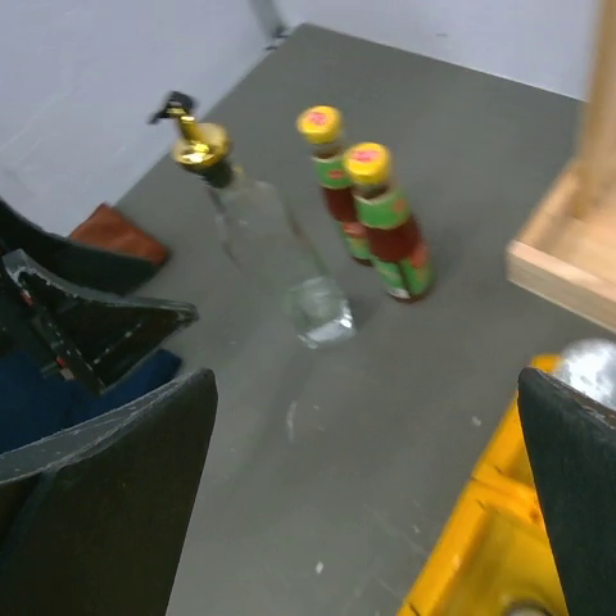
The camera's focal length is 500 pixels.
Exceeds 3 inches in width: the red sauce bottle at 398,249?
No.
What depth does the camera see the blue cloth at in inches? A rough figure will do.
Roughly 20 inches.
